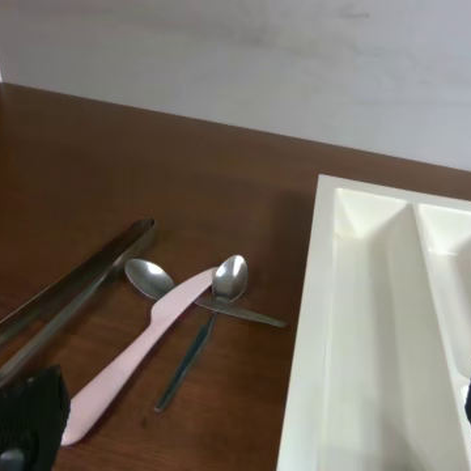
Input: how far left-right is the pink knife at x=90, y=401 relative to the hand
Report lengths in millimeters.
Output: Around 106 mm left.
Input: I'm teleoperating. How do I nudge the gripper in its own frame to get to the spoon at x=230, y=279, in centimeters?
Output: It's 3.1 cm left, 10.3 cm down and 21.1 cm forward in the gripper's frame.
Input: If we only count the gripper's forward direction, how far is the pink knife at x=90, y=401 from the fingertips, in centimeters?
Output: The pink knife at x=90, y=401 is 11.1 cm ahead.
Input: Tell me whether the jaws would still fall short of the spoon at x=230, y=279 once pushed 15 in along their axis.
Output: No
